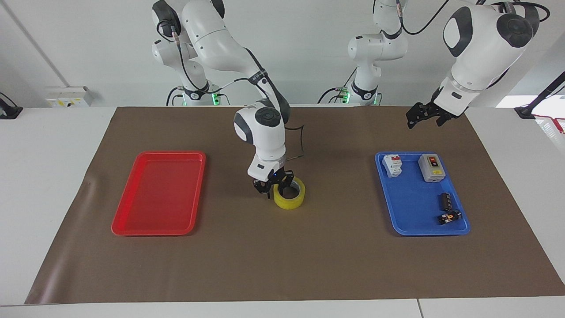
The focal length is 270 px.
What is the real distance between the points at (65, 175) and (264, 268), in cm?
82.3
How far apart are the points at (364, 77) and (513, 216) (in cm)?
77.6
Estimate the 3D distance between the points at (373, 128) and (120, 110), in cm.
112.1
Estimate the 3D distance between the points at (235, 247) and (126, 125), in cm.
72.9
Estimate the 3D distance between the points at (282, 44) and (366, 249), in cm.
131.4
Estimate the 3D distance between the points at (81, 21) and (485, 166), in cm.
212.0
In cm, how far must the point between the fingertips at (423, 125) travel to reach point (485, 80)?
24.7
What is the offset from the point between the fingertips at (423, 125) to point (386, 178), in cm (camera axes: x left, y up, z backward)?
3.1, -17.3, -20.4
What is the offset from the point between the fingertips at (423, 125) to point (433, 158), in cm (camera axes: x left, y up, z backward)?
-14.4, -10.0, -20.7
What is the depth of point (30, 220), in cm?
90.4
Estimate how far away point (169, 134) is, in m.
1.137
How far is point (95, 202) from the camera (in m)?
0.946
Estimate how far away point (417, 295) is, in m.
0.793
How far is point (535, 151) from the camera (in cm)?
113.7
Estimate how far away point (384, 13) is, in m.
1.008
